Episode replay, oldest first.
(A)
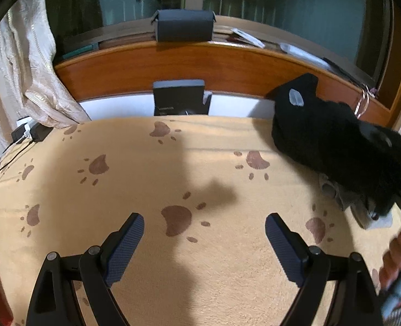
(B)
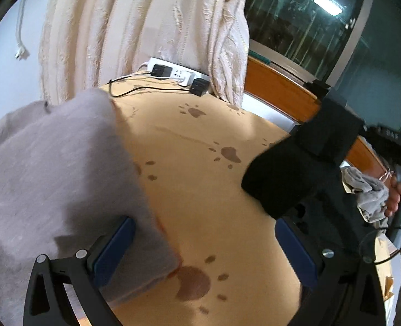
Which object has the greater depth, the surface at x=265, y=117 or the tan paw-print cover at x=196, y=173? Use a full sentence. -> Of the surface at x=265, y=117 and the tan paw-print cover at x=196, y=173, the more distant from the viewpoint is the surface at x=265, y=117.
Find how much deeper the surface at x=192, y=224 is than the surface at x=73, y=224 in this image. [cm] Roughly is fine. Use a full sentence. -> The surface at x=192, y=224 is more remote from the camera than the surface at x=73, y=224 by 11cm.
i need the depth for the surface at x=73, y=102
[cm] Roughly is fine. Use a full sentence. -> From the viewpoint of this photo, the surface at x=73, y=102 is 14cm away.
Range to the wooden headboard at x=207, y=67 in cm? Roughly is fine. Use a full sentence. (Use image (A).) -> The range from the camera to the wooden headboard at x=207, y=67 is 27cm.
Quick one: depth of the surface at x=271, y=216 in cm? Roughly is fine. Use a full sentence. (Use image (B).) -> Relative to the camera, the surface at x=271, y=216 sits at a depth of 23cm.
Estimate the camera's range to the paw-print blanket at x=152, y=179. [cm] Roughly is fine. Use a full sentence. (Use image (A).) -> Along the camera's viewing axis, the paw-print blanket at x=152, y=179 is 23cm out.
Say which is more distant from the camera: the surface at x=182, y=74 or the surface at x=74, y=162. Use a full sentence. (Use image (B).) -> Out of the surface at x=182, y=74 and the surface at x=74, y=162, the one further from the camera is the surface at x=182, y=74.
